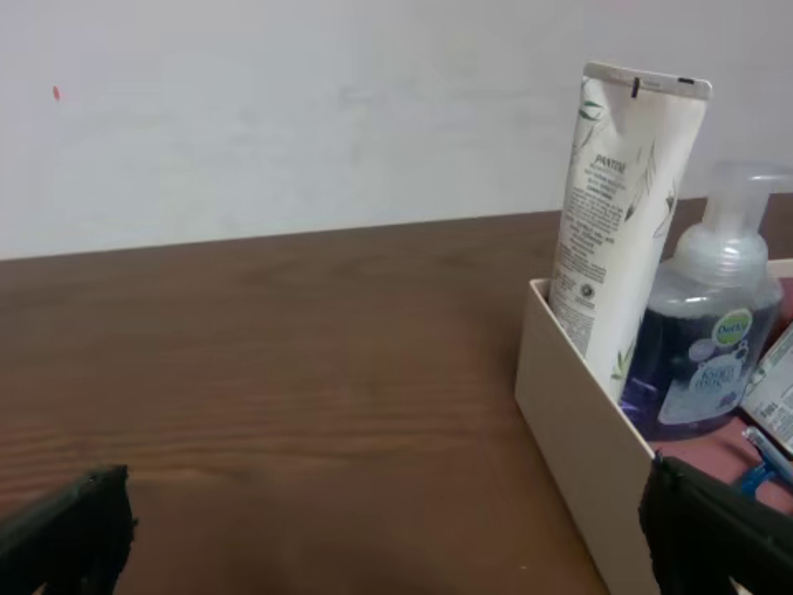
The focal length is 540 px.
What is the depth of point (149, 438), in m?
0.344
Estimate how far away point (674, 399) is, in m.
0.305
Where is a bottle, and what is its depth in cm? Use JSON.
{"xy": [714, 299], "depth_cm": 27.6}
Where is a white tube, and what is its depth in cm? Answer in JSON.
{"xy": [641, 109], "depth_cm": 23.4}
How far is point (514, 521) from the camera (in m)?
0.285
